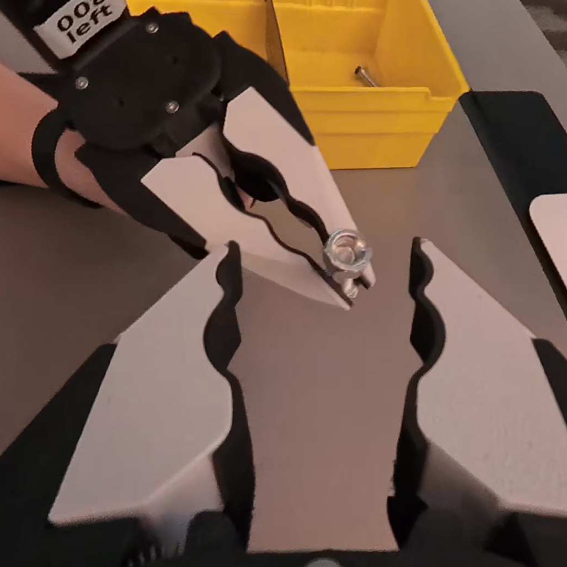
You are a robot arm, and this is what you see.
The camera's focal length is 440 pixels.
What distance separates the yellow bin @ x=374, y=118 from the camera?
~369 millimeters
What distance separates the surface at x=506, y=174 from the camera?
~446 millimeters
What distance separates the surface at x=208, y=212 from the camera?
~188 millimeters
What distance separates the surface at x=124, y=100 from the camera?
~199 millimeters
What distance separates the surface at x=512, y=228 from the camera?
~409 millimeters
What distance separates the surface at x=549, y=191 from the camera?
~437 millimeters
